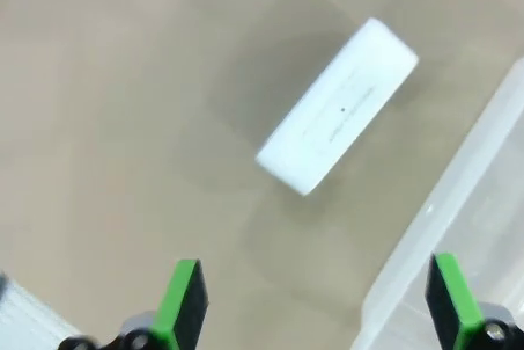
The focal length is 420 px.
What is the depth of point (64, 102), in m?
0.365
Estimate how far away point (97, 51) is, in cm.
36.0
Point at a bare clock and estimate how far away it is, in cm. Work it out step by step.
Location: (337, 107)
Endpoints: (278, 179), (396, 36)
Apparent span = √((396 − 278)² + (179 − 36)²) = 185 px
Real span ≈ 13.5 cm
Distance = focal length × real span / apparent span = 420 × 13.5 / 185 = 30.6 cm
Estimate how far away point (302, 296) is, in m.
0.386
